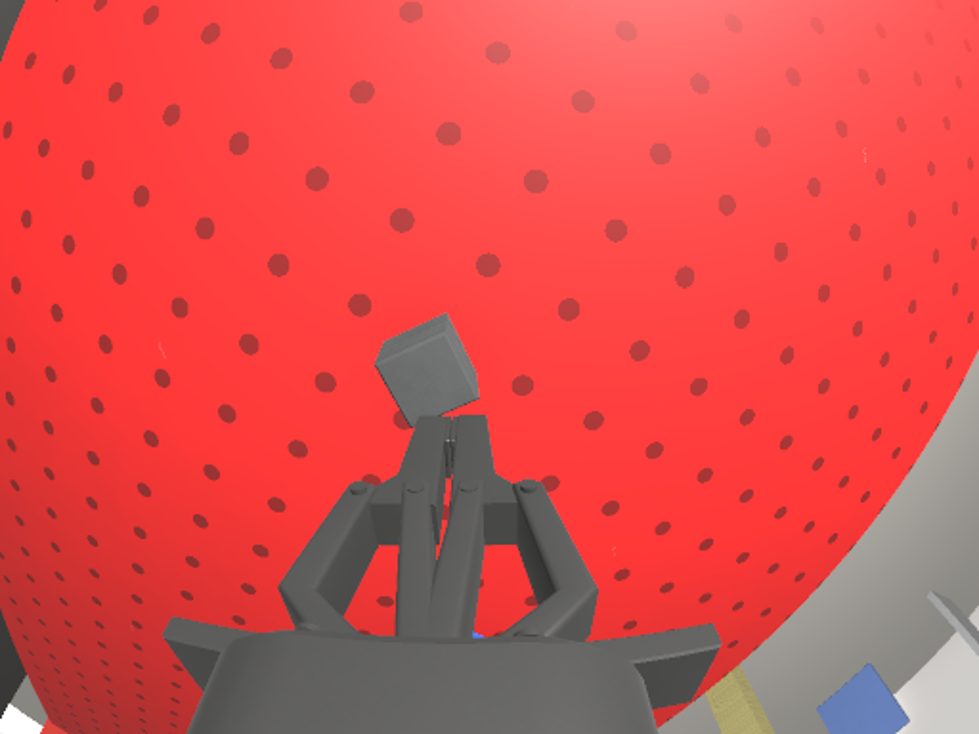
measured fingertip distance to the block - 7 centimetres
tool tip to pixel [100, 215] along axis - 10 centimetres
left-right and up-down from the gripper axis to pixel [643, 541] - 13 centimetres to the right, 16 centimetres down
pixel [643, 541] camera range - 33 centimetres
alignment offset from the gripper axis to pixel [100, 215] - 23 centimetres to the left, 9 centimetres up
